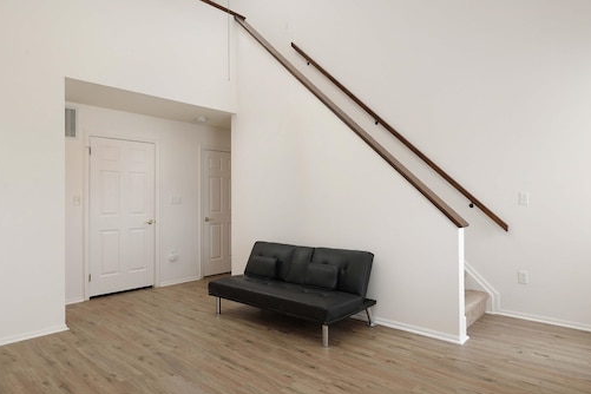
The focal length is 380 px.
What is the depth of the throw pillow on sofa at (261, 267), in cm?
418.8
